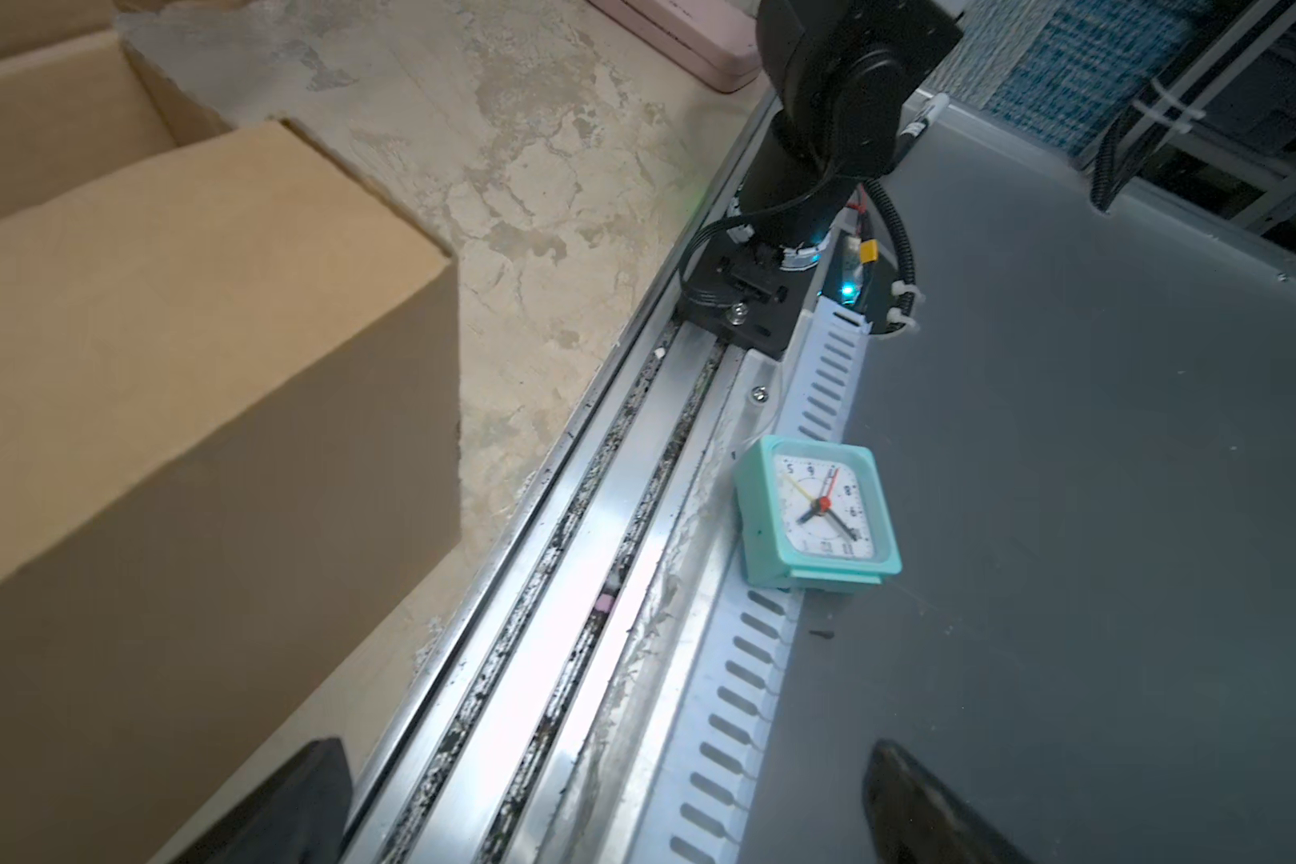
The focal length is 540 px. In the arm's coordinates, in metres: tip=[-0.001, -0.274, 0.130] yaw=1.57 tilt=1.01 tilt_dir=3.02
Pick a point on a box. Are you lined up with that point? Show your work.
Box: pixel (163, 328)
Going straight down, the gripper lands at: (531, 790)
Offset right in the picture ~ -0.076 m
Offset up in the picture ~ 0.057 m
Picture right, in the arm's axes = (cos(yaw), sin(yaw)) = (cos(1.57), sin(1.57)) = (0.001, 1.000)
Picture up, in the arm's axes = (-sin(yaw), cos(yaw)) = (-1.000, 0.001)
Move = offset right * picture right + offset up * picture up = -0.076 * (0.001, 1.000) + 0.057 * (-1.000, 0.001) = (-0.057, -0.076) m
Goal = tip + move = (-0.001, -0.274) + (-0.057, -0.076) = (-0.058, -0.350) m
Distance to move = sqrt((-0.057)**2 + (-0.076)**2) = 0.095 m
Lined up (within 0.02 m)? 0.095 >= 0.02, so no
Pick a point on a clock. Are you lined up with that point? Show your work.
Clock: pixel (819, 538)
Going straight down, the gripper lands at: (531, 790)
Offset right in the picture ~ 0.117 m
Offset up in the picture ~ 0.088 m
Picture right, in the arm's axes = (cos(yaw), sin(yaw)) = (cos(1.57), sin(1.57)) = (0.001, 1.000)
Picture up, in the arm's axes = (-sin(yaw), cos(yaw)) = (-1.000, 0.001)
Move = offset right * picture right + offset up * picture up = 0.117 * (0.001, 1.000) + 0.088 * (-1.000, 0.001) = (-0.088, 0.117) m
Goal = tip + move = (-0.001, -0.274) + (-0.088, 0.117) = (-0.089, -0.157) m
Distance to move = sqrt((-0.088)**2 + 0.117**2) = 0.146 m
Lined up (within 0.02 m)? 0.146 >= 0.02, so no
